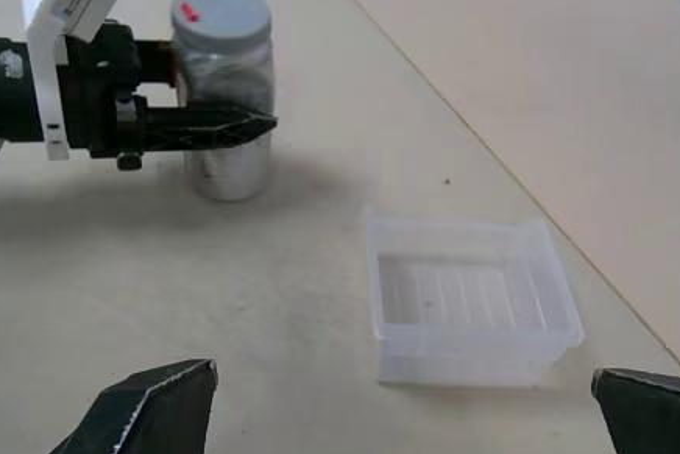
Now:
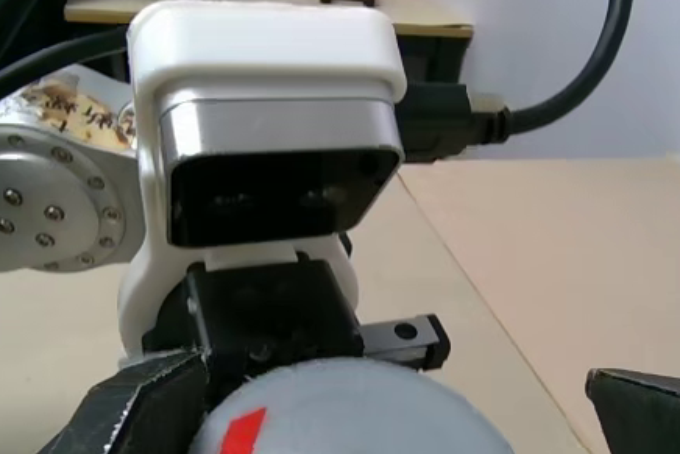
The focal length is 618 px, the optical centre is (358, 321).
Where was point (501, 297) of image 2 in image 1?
[379, 7]
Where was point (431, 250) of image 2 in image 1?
out of view
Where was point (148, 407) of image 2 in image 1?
on the gripper
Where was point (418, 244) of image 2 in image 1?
out of view
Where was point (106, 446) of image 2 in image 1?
on the gripper
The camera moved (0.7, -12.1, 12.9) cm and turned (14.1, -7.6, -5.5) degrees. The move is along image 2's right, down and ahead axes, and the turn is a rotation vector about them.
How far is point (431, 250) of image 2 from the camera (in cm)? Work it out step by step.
In image 1: out of view, so can't triangulate
Estimated depth ≈ 53.6 cm
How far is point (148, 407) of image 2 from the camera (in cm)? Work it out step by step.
In image 1: it moves with the camera, so can't triangulate
Estimated depth ≈ 7.2 cm
